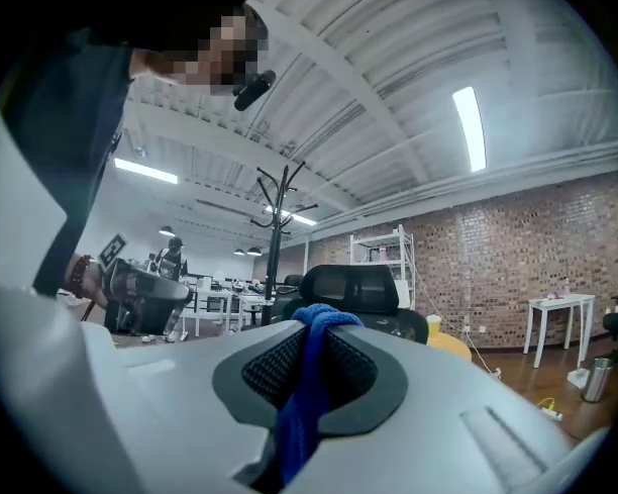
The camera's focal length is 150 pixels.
[request] How far into the scene is the point at (313, 166), counting from the camera in meters?
[reply] 2.50
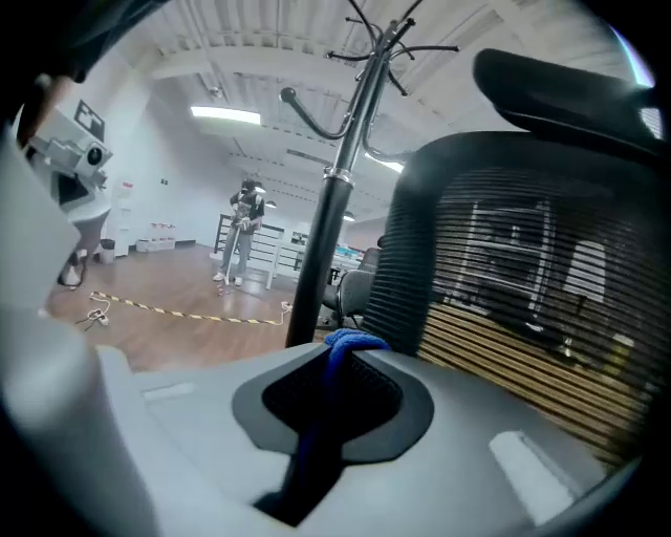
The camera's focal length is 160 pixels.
[request] How far into the scene is the point at (303, 140), counting from the camera in meters?
[reply] 2.90
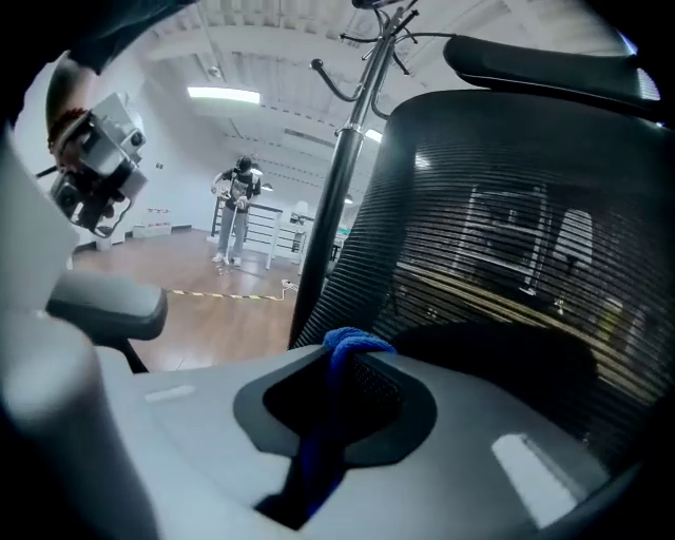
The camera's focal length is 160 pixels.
[request] How far into the scene is the point at (268, 292), counting from the camera in meters?
[reply] 1.67
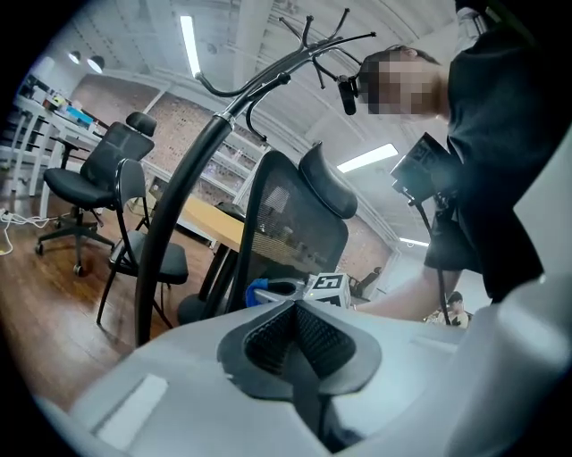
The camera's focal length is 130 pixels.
[request] How far into the scene is the blue cloth near (251, 293), counting from the camera in meters?
[reply] 0.28
